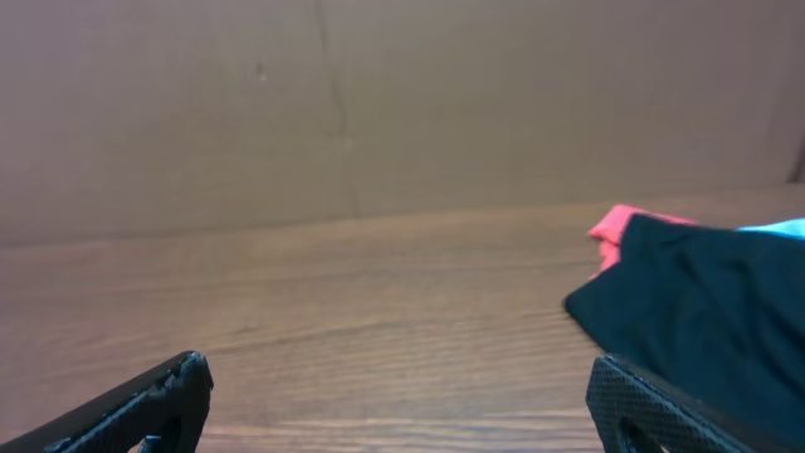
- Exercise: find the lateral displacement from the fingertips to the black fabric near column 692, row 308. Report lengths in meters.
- 0.27 meters right
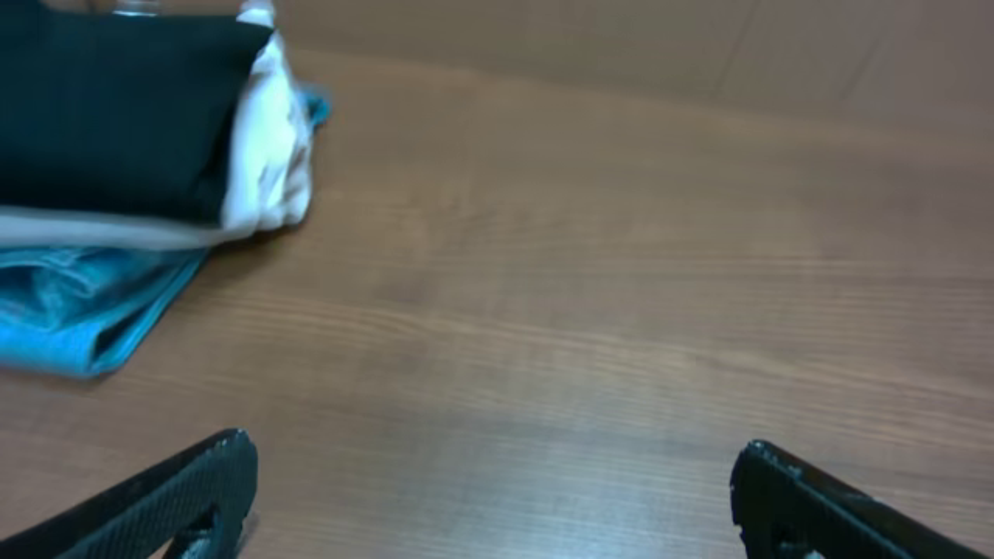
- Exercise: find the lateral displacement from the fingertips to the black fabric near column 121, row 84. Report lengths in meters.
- 0.20 meters left
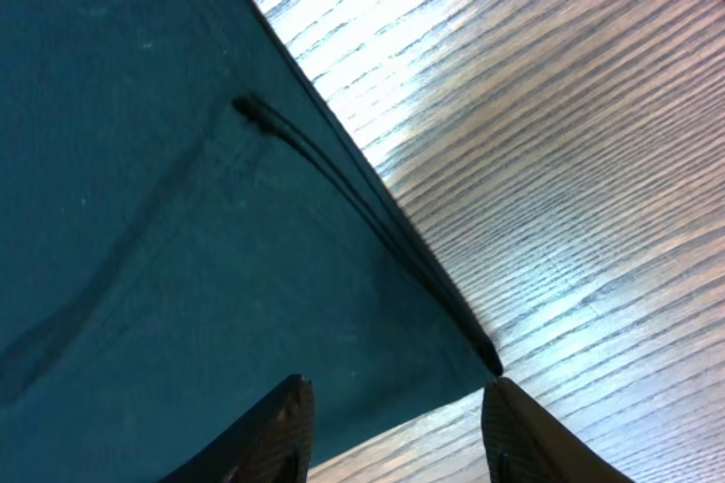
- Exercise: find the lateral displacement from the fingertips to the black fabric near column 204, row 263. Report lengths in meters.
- 0.09 meters left
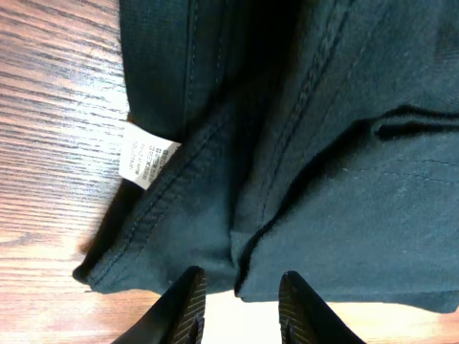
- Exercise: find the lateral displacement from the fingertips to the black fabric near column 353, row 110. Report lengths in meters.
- 0.04 meters right
